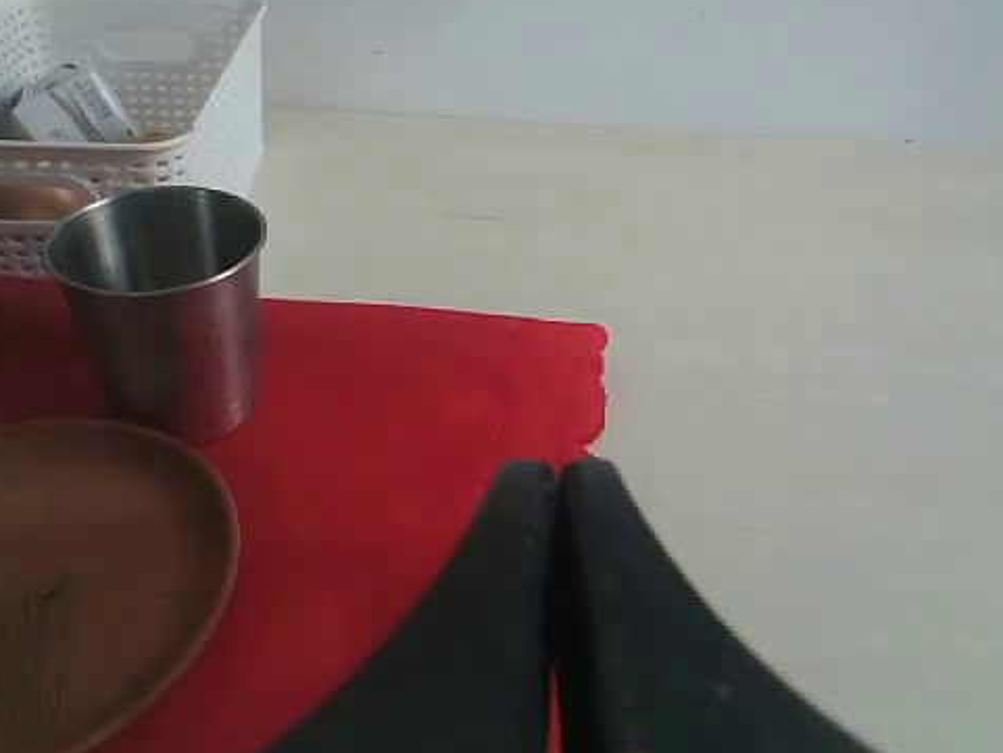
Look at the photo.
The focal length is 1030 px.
The true length of the cup, not its pixel size, is 0.093 metres.
Seen from the camera, of the round brown plate and the cup the further one is the cup.
The camera sees the white lattice basket at (176, 55) at a depth of 0.623 metres.
